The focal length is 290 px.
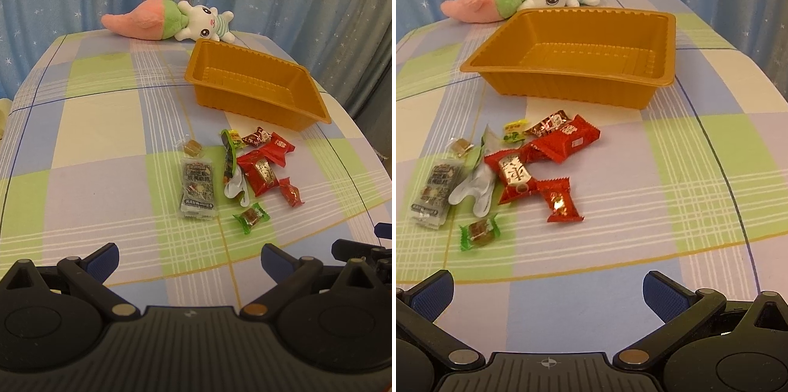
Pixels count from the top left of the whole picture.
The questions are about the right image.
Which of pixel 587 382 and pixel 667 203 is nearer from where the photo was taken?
pixel 587 382

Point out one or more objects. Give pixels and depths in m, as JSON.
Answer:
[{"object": "table", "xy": [697, 176], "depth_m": 0.294}, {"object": "white torn packet", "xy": [476, 189], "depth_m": 0.271}, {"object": "small green-ended candy wrapper", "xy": [479, 232], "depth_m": 0.255}, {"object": "red foil-like snack wrappers", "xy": [566, 139], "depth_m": 0.296}, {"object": "rectangular orange-brown plastic tray", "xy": [572, 84], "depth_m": 0.336}]

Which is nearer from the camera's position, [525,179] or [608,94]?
[525,179]

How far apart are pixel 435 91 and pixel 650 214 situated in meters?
0.414

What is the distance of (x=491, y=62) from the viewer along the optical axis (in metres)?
0.382

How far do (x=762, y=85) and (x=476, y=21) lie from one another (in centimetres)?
63.5

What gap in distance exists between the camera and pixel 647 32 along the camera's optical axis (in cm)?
41.6

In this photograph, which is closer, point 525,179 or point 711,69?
point 525,179

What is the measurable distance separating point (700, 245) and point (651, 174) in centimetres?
9.0

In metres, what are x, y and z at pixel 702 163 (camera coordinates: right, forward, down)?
(0.123, 0.303, -0.036)

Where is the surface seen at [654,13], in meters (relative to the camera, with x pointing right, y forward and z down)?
(0.111, 0.392, -0.290)

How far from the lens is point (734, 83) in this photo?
15.16 inches

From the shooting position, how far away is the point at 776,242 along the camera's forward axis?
0.244 metres

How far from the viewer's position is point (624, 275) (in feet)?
0.790

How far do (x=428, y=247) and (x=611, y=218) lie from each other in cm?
18.9

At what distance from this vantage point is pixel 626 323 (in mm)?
218

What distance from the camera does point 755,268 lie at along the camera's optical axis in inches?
9.15

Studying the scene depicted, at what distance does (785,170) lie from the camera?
0.951 feet
